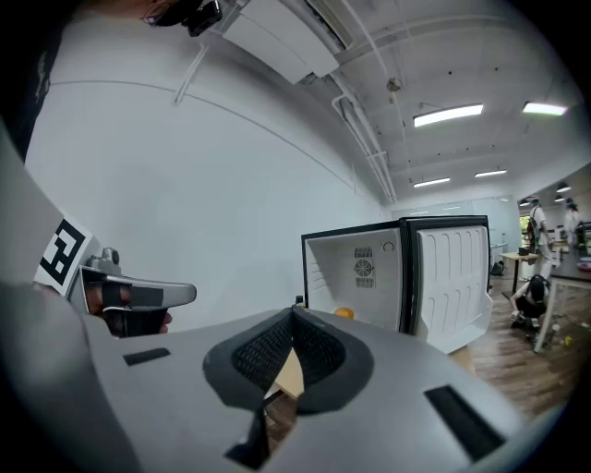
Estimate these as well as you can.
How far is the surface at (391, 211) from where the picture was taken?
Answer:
Close to 4259 mm.
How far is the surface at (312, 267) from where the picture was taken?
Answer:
Close to 605 mm.
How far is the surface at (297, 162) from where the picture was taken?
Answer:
Close to 1144 mm.
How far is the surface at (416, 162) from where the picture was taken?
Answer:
Close to 2901 mm.
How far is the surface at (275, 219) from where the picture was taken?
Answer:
Close to 900 mm.
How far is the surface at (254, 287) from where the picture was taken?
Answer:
Close to 734 mm.
